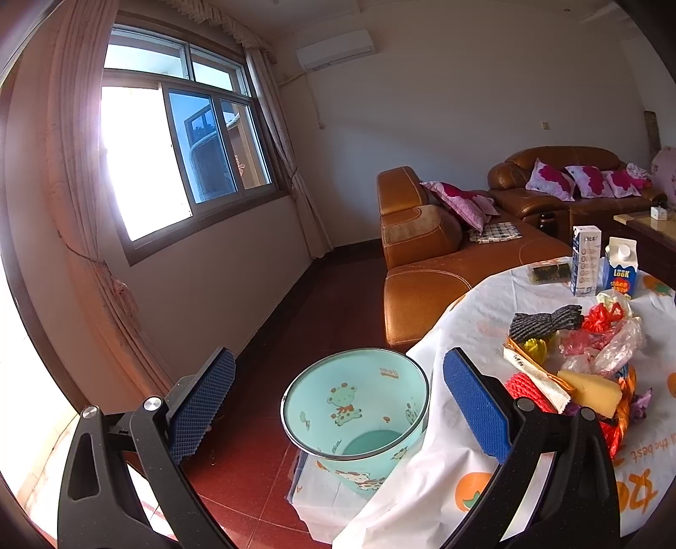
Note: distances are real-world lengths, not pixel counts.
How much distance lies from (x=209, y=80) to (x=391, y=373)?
2.60 meters

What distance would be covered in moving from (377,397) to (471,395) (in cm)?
43.4

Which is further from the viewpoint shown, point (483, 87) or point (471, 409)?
point (483, 87)

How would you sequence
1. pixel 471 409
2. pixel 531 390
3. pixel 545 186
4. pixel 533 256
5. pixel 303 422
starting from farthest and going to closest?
pixel 545 186 > pixel 533 256 > pixel 303 422 > pixel 531 390 > pixel 471 409

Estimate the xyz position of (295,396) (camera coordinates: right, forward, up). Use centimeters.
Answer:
(-7.0, 39.5, -19.6)

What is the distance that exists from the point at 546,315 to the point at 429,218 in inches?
42.78

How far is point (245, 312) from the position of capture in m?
1.60

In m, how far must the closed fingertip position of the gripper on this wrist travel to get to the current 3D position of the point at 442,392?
0.23

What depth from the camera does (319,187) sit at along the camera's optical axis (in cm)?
272.4

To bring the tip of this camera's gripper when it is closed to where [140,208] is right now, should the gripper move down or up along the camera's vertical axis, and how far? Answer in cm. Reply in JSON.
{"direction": "up", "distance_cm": 37.4}

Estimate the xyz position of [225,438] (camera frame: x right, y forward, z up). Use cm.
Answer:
(-53.1, 97.1, -75.7)

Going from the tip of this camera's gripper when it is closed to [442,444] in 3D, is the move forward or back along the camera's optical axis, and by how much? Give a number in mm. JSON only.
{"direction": "forward", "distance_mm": 84}

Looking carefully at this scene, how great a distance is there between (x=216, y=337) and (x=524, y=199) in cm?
234.4

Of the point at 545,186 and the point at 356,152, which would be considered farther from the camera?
the point at 356,152

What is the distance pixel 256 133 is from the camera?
7.072ft

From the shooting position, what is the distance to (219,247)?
146.3 centimetres

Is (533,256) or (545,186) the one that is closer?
(533,256)

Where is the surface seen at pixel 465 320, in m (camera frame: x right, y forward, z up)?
(0.218, 0.408, -0.074)

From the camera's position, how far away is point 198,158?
1451 millimetres

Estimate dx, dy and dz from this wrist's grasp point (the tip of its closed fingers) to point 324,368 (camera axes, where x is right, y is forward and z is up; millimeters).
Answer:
(-25, 312, -127)

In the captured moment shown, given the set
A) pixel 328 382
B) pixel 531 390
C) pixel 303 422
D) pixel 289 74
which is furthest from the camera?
pixel 289 74

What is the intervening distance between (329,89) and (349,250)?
184.4cm

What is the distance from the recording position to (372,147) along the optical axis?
2.48 metres

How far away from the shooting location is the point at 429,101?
84.15 inches

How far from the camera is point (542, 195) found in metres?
1.52

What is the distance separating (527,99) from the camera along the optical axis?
1807 mm

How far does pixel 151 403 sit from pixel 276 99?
9.473 feet
